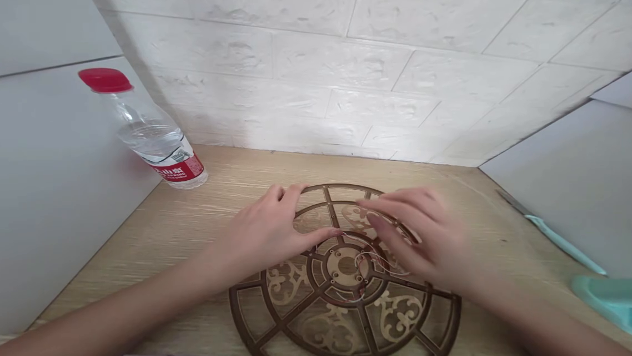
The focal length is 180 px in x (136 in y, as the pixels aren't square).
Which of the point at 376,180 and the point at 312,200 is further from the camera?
the point at 376,180

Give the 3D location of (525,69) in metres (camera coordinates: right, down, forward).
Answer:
(0.325, -0.223, 0.276)

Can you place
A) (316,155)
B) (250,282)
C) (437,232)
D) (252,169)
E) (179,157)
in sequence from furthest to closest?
(316,155) > (252,169) > (179,157) > (250,282) > (437,232)

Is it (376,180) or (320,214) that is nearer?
(320,214)

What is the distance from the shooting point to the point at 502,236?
0.324 meters

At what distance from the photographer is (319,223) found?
233 millimetres

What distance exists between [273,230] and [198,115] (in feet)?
1.136

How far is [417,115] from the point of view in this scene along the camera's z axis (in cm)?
34.5

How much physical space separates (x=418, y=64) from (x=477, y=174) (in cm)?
38.7

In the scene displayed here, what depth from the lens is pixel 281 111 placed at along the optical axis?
1.092 ft

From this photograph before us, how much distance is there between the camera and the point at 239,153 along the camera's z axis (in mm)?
406

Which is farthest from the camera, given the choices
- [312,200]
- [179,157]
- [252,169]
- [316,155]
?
[316,155]

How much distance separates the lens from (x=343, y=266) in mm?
250

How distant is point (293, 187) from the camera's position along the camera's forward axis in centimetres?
21.8

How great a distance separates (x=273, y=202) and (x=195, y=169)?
17.8cm

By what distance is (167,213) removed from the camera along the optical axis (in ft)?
0.890

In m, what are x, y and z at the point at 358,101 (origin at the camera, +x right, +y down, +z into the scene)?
(0.077, -0.187, 0.315)

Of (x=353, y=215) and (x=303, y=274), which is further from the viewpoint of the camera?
(x=353, y=215)

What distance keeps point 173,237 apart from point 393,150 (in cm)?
48.4

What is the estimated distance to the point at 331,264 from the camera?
21.6 cm

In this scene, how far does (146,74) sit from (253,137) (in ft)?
0.705

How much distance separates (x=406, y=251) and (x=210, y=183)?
1.086 feet

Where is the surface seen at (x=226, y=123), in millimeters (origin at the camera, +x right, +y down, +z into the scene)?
(-192, -155, 357)
